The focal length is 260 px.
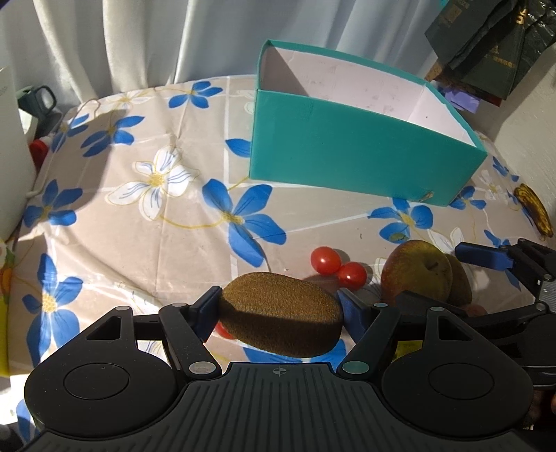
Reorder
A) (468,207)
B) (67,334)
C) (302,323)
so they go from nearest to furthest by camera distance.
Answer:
(302,323)
(67,334)
(468,207)

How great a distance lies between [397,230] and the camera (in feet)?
0.92

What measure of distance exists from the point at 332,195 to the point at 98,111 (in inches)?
16.32

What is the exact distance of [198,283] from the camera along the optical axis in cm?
21.3

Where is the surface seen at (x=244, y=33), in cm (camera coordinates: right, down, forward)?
(-6.4, -37.0, 38.6)

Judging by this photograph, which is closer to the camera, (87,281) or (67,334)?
(67,334)

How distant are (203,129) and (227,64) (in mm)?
205

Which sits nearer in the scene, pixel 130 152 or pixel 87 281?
pixel 87 281

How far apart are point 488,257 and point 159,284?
0.954ft

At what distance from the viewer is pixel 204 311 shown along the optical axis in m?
0.11

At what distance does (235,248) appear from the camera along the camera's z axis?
0.24 m

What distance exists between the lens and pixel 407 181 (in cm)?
28.3

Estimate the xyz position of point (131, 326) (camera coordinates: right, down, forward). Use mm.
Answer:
(-51, 33, 75)

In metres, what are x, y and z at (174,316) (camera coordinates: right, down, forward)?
(-0.038, 0.032, 0.085)

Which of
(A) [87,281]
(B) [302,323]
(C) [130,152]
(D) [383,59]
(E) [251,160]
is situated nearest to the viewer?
(B) [302,323]

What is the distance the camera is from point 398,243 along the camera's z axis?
0.886 ft

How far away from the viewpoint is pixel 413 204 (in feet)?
1.02

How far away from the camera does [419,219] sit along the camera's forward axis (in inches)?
11.72

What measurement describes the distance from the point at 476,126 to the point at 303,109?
2.217 ft

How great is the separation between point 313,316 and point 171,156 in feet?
0.82

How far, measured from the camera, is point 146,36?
302 mm

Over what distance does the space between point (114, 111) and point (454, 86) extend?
0.69 metres

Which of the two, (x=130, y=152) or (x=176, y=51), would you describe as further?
(x=176, y=51)
